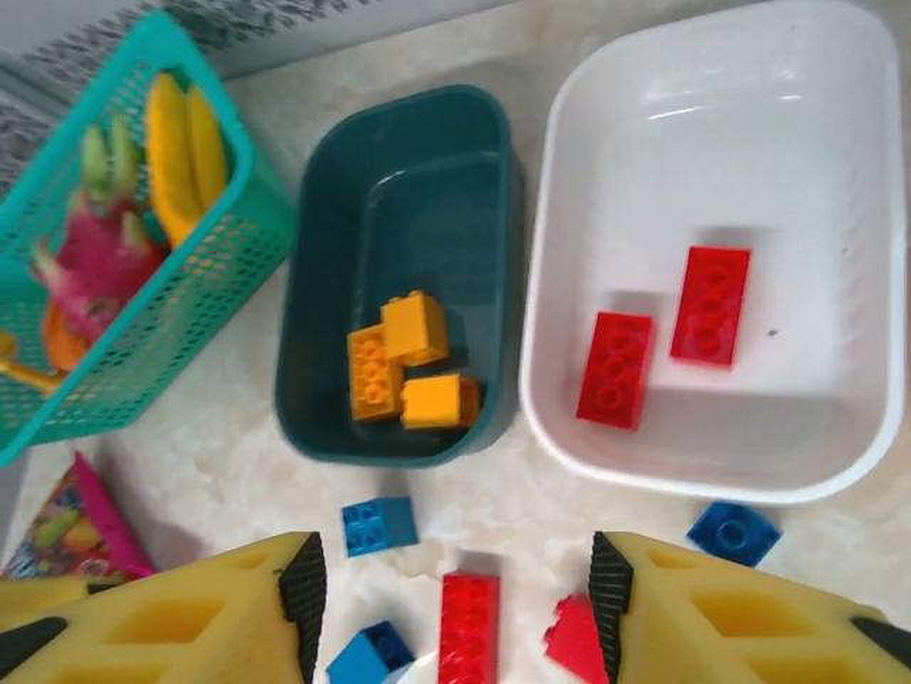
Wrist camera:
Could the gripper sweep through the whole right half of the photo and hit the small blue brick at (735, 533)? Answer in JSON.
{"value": "yes"}
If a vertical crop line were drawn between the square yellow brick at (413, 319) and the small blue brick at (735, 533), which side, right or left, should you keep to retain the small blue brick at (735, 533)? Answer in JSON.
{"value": "right"}
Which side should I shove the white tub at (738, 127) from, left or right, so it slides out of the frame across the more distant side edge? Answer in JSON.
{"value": "right"}
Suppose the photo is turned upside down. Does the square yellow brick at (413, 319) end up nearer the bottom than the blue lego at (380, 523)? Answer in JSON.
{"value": "yes"}
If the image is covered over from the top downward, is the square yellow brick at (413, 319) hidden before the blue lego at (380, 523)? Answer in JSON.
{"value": "yes"}
